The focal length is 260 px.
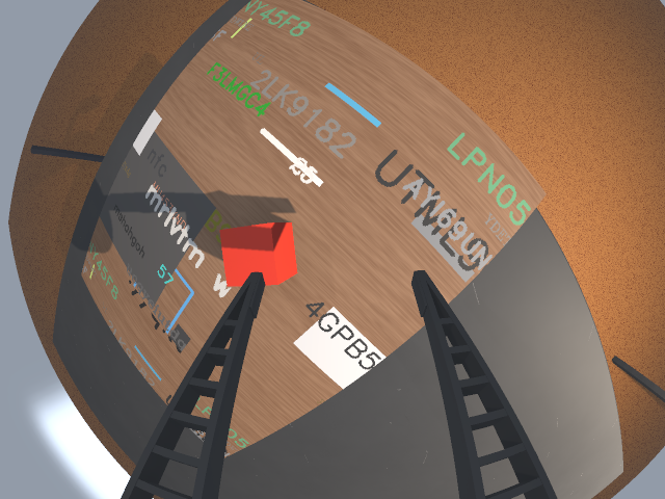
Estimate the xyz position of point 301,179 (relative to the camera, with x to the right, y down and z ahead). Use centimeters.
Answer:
(-2.0, -4.5, 16.6)

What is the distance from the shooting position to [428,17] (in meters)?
0.816

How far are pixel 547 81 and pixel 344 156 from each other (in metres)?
1.346

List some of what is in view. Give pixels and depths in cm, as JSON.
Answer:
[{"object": "cube", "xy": [259, 253], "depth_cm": 14.0}]

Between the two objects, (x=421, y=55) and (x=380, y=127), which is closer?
(x=380, y=127)

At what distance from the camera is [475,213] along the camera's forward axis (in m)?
0.147

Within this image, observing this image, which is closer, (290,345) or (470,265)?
(470,265)

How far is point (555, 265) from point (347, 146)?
0.167 m

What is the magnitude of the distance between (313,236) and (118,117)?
1958mm

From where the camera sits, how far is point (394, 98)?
14.9 centimetres

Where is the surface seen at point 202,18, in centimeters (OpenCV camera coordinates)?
(-79.5, -140.9, 101.7)

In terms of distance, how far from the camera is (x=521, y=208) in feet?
0.460

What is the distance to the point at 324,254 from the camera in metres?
0.168

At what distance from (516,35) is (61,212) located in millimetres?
3460

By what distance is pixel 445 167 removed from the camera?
14.8cm

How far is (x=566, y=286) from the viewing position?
0.450 feet

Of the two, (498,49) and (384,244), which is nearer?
(384,244)

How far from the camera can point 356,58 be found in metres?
0.149
